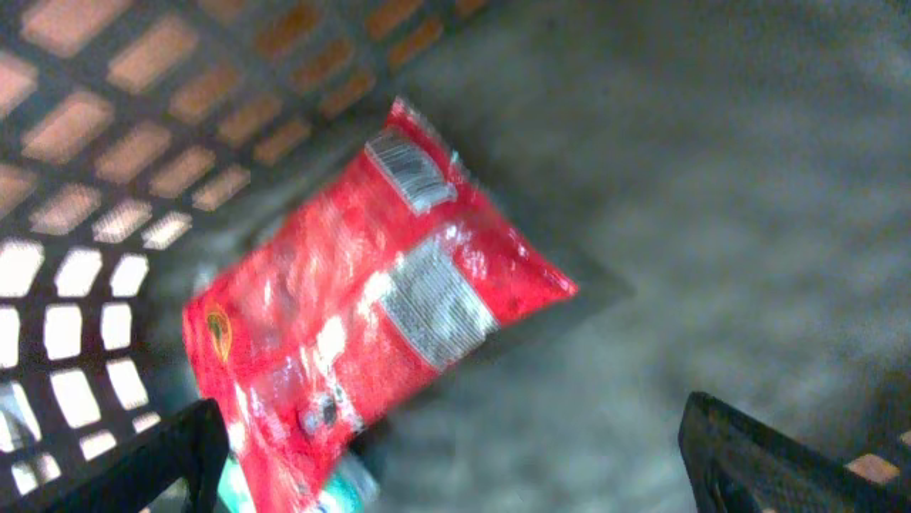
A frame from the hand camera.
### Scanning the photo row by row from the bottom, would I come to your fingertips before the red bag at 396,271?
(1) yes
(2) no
(1)

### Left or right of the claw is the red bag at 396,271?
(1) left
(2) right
(1)

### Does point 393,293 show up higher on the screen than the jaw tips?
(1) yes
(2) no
(1)

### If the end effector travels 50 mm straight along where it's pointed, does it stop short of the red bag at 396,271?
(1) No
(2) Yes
(2)

